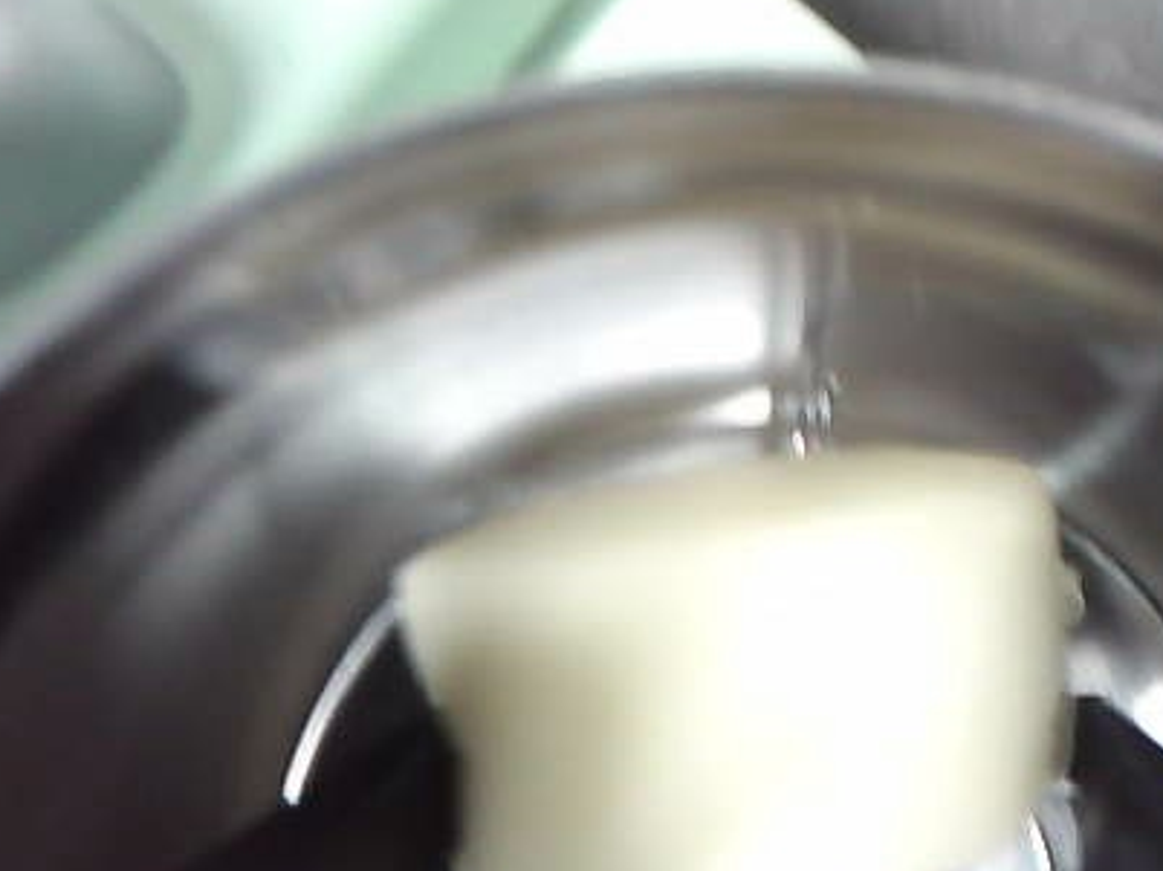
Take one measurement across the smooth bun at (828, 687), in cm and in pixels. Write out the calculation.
Real size ≈ 5.3 cm
Edge pixels: (450, 740), (1066, 654)
Apparent size = sqrt((1066 - 450)^2 + (740 - 654)^2) = 622 px
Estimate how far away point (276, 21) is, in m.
0.14
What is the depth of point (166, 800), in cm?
11.9
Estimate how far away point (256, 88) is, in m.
0.14
